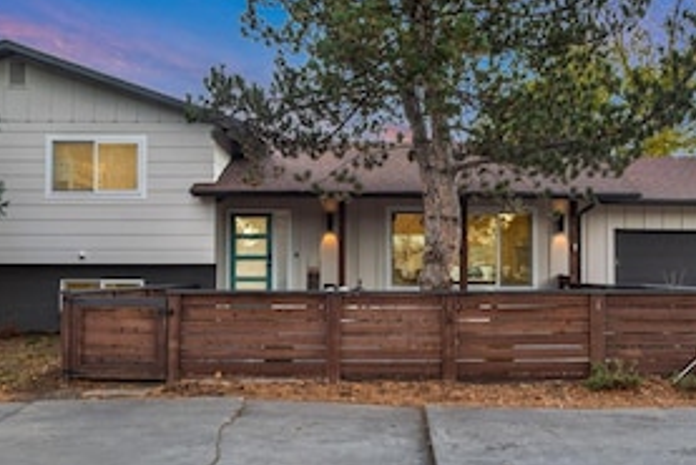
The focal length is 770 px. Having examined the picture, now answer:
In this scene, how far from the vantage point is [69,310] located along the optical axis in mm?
8010

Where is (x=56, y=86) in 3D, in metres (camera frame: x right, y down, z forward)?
(-4.65, -2.33, 12.36)

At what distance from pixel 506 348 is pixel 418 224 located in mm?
6304

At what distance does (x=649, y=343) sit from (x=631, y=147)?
6.72 feet

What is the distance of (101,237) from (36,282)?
1.38 meters

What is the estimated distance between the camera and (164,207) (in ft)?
40.6

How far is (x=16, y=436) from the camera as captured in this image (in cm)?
573

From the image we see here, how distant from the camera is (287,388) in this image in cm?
758

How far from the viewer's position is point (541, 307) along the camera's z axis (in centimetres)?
786

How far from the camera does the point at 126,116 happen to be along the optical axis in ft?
40.7

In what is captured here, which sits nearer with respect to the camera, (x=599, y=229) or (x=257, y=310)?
(x=257, y=310)

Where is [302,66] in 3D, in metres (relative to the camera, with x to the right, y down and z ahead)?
(-0.49, -1.80, 8.35)

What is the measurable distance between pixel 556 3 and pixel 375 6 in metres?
2.00

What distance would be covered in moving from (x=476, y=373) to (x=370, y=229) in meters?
6.29

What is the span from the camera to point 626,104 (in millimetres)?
7794

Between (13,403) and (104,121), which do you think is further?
(104,121)

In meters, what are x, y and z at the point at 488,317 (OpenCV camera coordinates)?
(1.45, 0.88, 7.84)

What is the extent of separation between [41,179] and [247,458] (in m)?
8.88

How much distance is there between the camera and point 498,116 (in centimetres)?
795

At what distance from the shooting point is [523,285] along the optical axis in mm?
14147

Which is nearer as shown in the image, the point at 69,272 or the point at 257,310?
the point at 257,310
